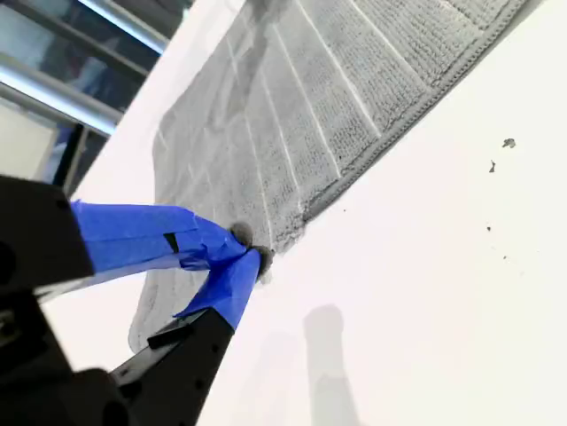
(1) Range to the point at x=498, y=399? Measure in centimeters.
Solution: about 10.0 cm
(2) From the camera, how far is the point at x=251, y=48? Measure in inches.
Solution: about 12.3 in
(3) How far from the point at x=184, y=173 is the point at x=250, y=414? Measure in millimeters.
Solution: about 214 mm
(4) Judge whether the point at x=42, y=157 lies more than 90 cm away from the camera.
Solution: yes
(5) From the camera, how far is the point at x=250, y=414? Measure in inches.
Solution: about 6.5 in
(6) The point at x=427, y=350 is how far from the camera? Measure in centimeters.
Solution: about 11.8 cm
